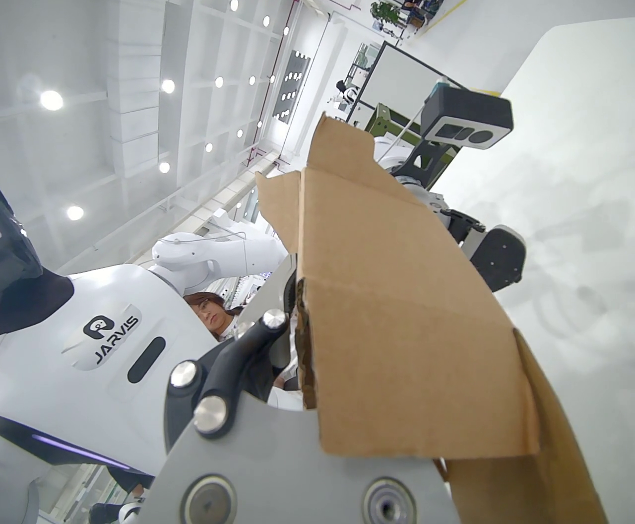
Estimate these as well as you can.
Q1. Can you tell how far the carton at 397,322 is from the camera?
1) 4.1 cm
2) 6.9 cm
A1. 2)

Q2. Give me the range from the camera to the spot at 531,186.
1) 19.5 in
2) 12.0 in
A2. 2)

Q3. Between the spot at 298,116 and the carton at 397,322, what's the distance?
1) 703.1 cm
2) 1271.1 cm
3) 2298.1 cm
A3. 1)

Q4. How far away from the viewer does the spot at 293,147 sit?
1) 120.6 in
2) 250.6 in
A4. 2)

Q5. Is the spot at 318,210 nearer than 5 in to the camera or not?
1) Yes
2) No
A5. 1)

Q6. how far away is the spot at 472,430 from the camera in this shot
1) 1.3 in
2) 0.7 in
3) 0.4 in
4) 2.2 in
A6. 4)

